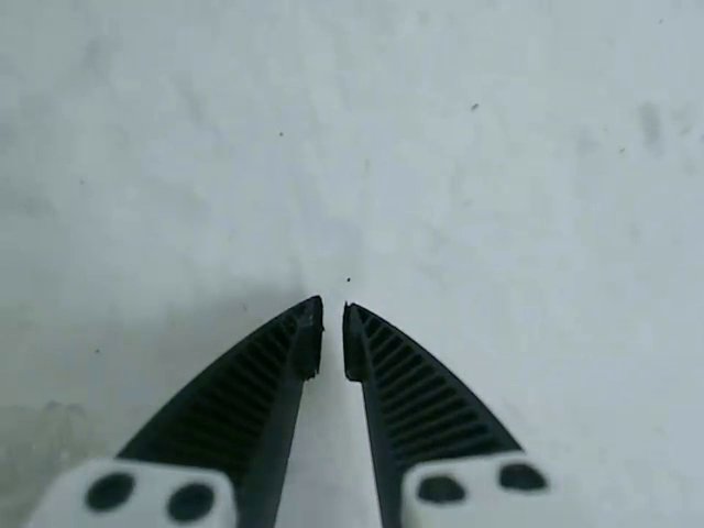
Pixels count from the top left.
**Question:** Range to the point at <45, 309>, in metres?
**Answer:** 0.160 m

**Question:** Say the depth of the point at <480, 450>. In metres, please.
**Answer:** 0.089 m

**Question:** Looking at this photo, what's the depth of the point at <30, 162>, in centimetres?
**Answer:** 16.8 cm

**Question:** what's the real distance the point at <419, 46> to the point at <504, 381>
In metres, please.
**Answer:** 0.134 m

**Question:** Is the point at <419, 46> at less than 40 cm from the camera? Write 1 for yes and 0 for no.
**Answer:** 1

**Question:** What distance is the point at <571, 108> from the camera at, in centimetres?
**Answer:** 20.8 cm

